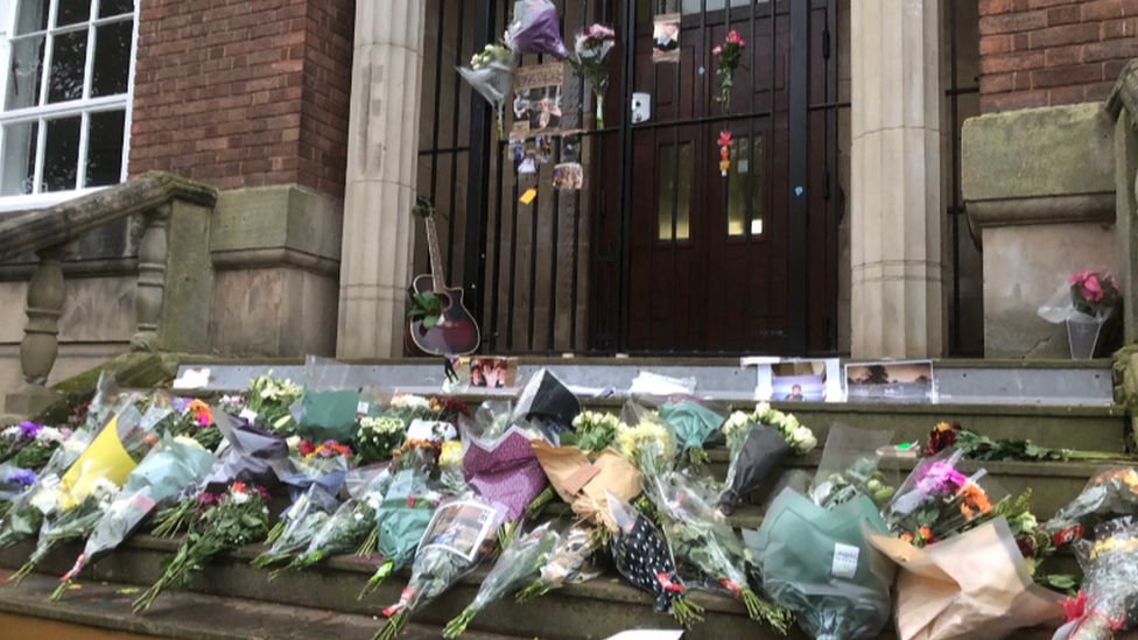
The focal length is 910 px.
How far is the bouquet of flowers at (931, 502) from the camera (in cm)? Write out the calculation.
Opposite edges: (885, 518), (987, 471)
Actual size ≈ 34.4 cm
Size in the image = √((987 - 885)² + (518 - 471)²) = 112 px
Distance from the camera = focal length · actual size / size in the image = 910 · 34.4 / 112 = 279.5 cm
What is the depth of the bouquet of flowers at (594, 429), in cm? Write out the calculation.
Opposite edges: (561, 433), (617, 433)
Actual size ≈ 23.1 cm
Size in the image = 617 - 561 = 56 px
Distance from the camera = focal length · actual size / size in the image = 910 · 23.1 / 56 = 375.4 cm
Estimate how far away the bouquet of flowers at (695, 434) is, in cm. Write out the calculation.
Opposite edges: (659, 417), (724, 417)
Actual size ≈ 27.1 cm
Size in the image = 724 - 659 = 65 px
Distance from the camera = focal length · actual size / size in the image = 910 · 27.1 / 65 = 379.4 cm
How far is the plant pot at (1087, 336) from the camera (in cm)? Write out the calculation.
Opposite edges: (1085, 314), (1085, 360)
Actual size ≈ 21.9 cm
Size in the image = 360 - 314 = 46 px
Distance from the camera = focal length · actual size / size in the image = 910 · 21.9 / 46 = 433.2 cm
